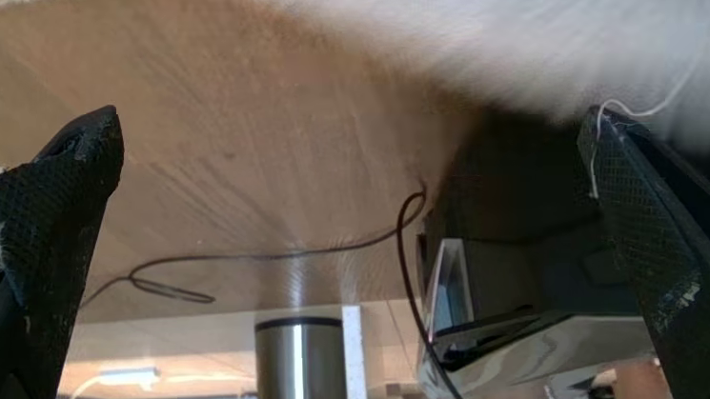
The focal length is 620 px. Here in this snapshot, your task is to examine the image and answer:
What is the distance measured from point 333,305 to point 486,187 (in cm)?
77.8

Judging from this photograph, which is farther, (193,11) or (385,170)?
(385,170)

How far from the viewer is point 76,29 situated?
1.515 feet

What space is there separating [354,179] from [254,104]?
20.9 cm

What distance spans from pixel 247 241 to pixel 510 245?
1.654 feet

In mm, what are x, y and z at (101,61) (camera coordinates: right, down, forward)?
(-215, -116, 501)

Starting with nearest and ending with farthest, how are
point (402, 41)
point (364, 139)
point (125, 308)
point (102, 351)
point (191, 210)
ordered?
point (402, 41), point (364, 139), point (191, 210), point (125, 308), point (102, 351)

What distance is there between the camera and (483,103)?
0.611m

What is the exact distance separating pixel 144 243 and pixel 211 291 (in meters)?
0.295

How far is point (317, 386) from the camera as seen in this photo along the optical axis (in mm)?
1372

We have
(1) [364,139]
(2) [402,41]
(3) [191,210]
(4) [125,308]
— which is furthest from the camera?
(4) [125,308]

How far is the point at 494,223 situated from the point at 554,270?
115 mm

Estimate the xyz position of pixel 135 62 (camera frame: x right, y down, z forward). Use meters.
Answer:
(-0.186, -0.116, 0.505)

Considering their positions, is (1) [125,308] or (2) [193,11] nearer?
(2) [193,11]

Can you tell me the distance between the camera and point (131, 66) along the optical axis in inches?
20.08

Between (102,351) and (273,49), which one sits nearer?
(273,49)

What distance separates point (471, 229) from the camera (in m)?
0.621

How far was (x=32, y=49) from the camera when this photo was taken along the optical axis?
48.1cm

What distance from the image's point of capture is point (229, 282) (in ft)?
3.715

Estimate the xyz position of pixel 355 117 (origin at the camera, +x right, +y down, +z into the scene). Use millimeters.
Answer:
(-1, -82, 622)

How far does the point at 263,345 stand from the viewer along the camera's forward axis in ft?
4.744

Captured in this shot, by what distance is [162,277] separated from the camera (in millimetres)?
1090

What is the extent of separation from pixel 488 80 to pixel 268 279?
67.5 cm
